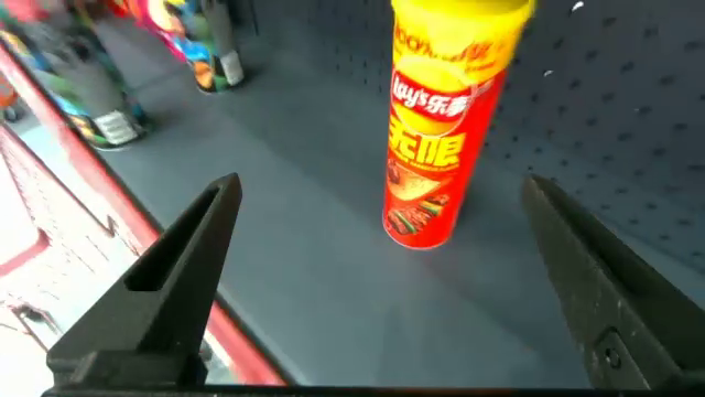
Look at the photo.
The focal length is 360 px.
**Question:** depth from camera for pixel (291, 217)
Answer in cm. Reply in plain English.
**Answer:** The estimated depth of pixel (291, 217) from the camera is 34.1 centimeters.

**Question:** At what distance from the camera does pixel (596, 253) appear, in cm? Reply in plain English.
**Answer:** The distance between the camera and pixel (596, 253) comes out to 8.8 centimeters.

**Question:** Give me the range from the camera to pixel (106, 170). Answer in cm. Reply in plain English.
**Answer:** The z-distance from the camera to pixel (106, 170) is 38.7 centimeters.

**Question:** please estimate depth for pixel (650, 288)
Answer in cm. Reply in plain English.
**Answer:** In camera coordinates, pixel (650, 288) has a depth of 7.7 centimeters.

